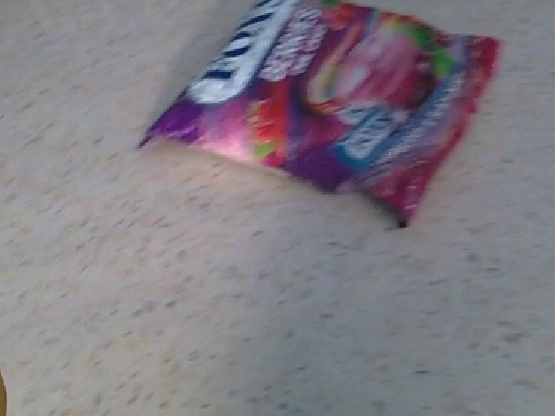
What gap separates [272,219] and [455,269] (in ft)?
0.283

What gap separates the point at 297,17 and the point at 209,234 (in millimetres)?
127

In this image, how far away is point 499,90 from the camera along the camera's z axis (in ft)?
1.047

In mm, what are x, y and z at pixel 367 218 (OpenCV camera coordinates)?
(42, 5, 273)

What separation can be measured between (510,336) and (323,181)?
0.343 ft

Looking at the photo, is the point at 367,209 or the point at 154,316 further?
the point at 367,209

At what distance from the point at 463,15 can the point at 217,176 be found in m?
0.198

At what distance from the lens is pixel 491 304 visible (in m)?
0.240

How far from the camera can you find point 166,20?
39.6 cm

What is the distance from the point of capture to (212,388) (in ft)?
0.753

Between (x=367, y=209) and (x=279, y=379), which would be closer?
(x=279, y=379)

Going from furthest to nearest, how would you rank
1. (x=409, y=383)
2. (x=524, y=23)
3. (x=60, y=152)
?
(x=524, y=23)
(x=60, y=152)
(x=409, y=383)

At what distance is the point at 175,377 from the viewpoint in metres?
0.234

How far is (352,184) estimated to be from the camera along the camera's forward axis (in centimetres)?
27.0

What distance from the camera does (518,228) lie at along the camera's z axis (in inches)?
10.28

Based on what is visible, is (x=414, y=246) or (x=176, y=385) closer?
(x=176, y=385)

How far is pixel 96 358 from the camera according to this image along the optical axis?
0.242 m

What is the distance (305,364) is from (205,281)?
5.9 centimetres

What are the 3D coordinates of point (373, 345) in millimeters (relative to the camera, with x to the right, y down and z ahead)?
(38, 54, 234)

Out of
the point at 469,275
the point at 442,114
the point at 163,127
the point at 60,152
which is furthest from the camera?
the point at 60,152

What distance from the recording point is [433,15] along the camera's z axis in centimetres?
36.9

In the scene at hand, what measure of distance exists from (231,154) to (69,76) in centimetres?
14.7

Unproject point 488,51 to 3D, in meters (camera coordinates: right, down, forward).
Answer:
(0.115, -0.085, 0.310)
